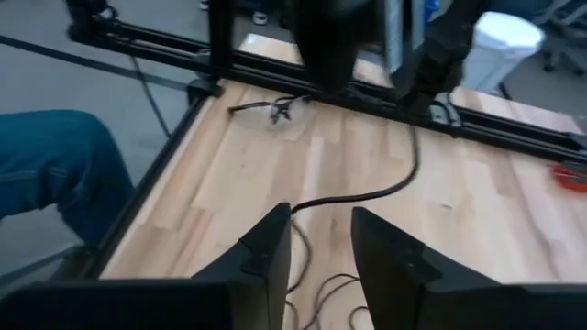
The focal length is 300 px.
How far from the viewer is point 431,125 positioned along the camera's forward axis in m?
0.539

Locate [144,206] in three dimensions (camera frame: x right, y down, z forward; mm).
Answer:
(-178, 48, 351)

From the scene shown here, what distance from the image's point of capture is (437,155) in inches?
19.89

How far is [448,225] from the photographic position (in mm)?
414

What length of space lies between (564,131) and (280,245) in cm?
80.1

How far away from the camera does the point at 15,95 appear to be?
1.393 meters

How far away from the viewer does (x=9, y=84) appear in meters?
1.428

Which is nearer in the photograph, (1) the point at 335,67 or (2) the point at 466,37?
(1) the point at 335,67

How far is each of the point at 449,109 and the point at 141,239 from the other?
518mm

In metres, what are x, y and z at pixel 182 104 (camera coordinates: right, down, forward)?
(-0.588, -0.322, 1.546)

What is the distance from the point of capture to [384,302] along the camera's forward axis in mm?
76

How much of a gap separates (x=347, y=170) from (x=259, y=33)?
197.6 cm

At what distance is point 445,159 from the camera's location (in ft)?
1.645

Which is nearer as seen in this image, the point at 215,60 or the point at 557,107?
the point at 215,60

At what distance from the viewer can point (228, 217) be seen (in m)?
0.362

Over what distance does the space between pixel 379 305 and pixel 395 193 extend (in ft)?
1.233

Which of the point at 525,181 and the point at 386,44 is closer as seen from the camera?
the point at 386,44
